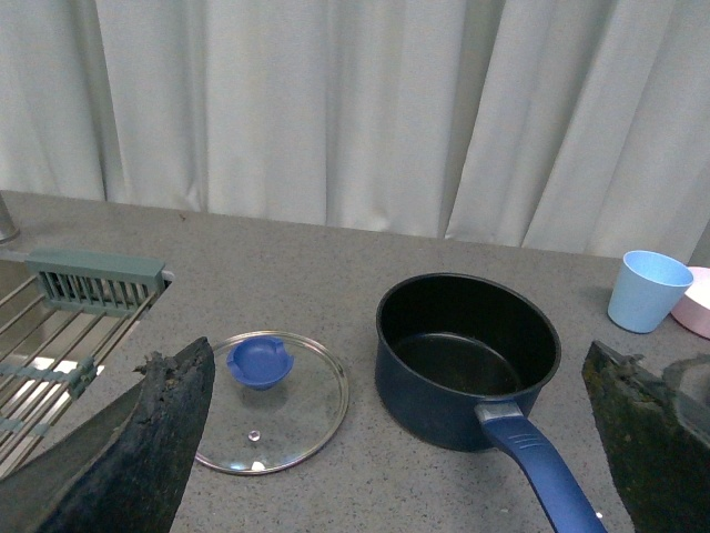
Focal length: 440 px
Prompt: What advance is still needed to bring the fingertips level with the pot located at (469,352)? Answer in centimeters. Just the number.
Response: 30.3

Prompt: How far must the arm move sideways so the gripper is aligned with the pot? Answer in centimeters. Just the number. Positive means right.
Response: 11.9

